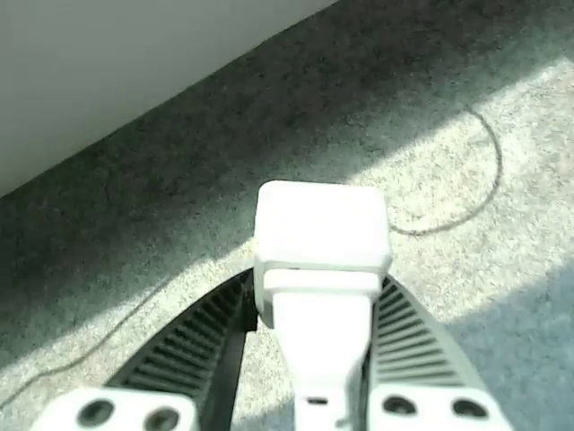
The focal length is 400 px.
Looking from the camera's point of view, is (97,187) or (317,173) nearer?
(317,173)

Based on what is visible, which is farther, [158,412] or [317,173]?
[317,173]

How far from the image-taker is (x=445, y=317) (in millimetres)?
223

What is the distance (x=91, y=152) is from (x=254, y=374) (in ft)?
0.659

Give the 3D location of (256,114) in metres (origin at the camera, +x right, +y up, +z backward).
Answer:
(-0.021, 0.071, -0.283)

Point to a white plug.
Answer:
(321,224)

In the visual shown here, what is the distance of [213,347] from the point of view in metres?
0.093

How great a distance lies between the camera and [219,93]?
29.4cm

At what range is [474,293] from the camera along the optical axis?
0.223m

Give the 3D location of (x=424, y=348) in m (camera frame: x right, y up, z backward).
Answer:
(0.031, -0.030, -0.091)

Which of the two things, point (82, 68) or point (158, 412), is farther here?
point (82, 68)

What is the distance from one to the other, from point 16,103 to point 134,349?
0.556 feet

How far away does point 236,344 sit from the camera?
102 millimetres

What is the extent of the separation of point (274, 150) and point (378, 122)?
2.77 inches

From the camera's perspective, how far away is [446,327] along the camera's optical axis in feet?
0.725

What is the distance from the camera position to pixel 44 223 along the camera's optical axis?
296mm

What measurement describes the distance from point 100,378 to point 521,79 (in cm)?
32.0

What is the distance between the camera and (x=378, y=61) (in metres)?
0.275
